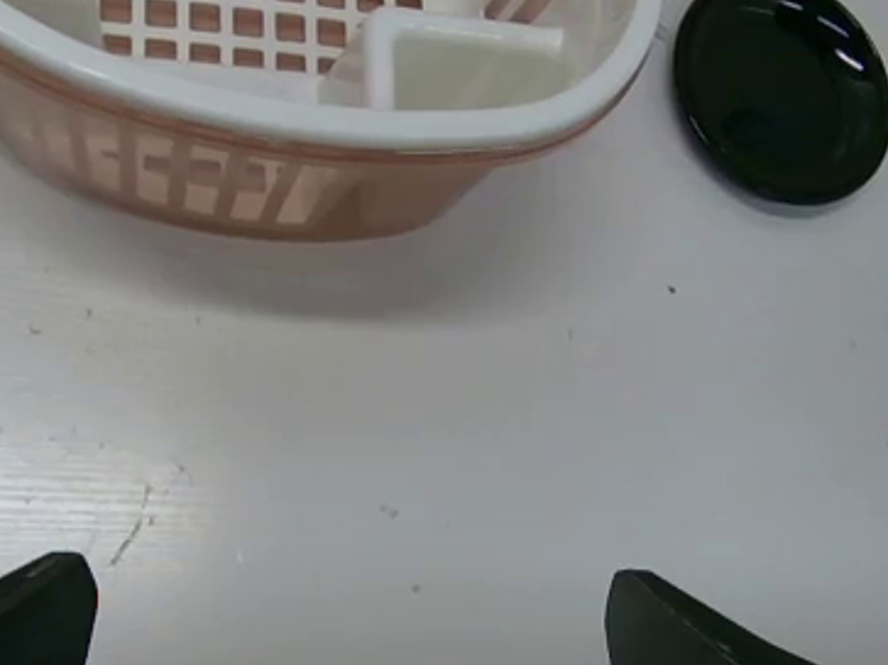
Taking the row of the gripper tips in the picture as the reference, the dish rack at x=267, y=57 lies above it.
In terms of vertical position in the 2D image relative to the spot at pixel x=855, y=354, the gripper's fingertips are further down.
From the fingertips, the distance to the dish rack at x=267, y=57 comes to 413 millimeters.
